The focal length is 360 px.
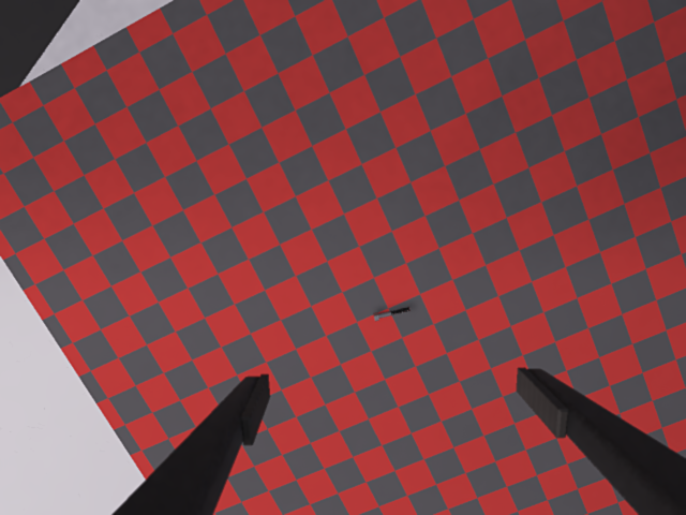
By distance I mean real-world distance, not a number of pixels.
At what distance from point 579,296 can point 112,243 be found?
0.276 metres

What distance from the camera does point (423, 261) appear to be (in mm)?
208

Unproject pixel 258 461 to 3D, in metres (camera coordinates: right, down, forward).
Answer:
(-0.055, 0.134, 0.234)

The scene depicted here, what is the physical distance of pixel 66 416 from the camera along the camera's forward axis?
0.231 metres

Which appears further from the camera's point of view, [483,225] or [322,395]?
[322,395]

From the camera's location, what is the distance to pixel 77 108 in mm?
196

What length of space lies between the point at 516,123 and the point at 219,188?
0.167 metres

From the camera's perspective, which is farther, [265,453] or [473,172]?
[265,453]

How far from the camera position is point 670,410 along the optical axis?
223 mm

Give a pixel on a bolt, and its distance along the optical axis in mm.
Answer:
[389,313], 210 mm

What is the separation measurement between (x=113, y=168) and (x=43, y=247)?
65 mm

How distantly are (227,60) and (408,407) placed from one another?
0.227 meters

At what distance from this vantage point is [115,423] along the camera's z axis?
23.1 centimetres

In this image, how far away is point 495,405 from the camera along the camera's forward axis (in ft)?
0.734

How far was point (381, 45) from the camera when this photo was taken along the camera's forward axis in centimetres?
18.7

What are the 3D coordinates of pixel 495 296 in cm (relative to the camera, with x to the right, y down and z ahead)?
(9.0, 2.3, 21.1)

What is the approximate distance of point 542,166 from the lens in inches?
7.77
